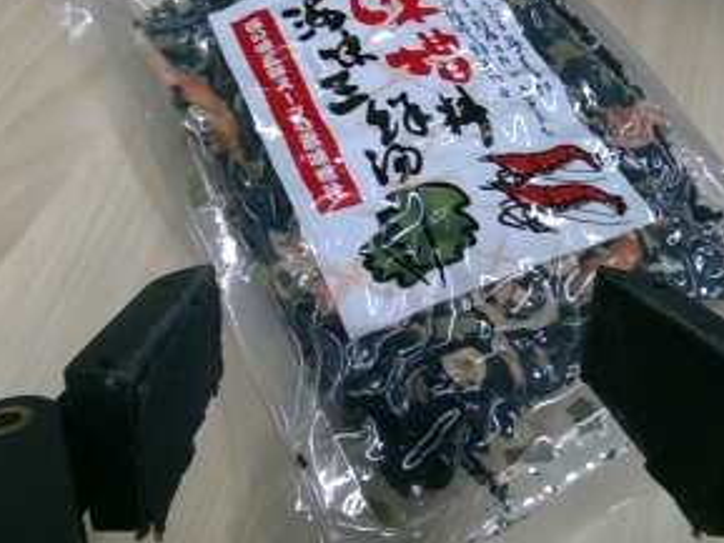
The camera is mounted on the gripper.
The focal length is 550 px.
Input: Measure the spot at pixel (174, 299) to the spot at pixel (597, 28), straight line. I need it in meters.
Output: roughly 0.178 m
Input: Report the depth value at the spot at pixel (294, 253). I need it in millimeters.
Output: roughly 140 mm
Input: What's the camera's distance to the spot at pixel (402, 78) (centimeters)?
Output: roughly 16.6 cm
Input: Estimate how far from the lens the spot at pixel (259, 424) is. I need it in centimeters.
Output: roughly 13.6 cm
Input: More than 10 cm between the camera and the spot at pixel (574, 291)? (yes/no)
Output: yes
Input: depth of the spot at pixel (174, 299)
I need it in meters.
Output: roughly 0.083 m
